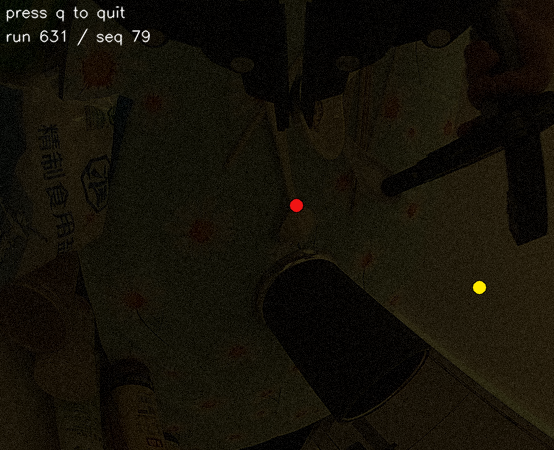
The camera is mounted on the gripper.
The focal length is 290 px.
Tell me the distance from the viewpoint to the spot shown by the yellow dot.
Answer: 126.4 centimeters.
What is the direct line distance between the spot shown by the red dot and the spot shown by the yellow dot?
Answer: 149.4 centimeters.
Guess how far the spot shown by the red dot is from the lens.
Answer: 27.5 centimeters.
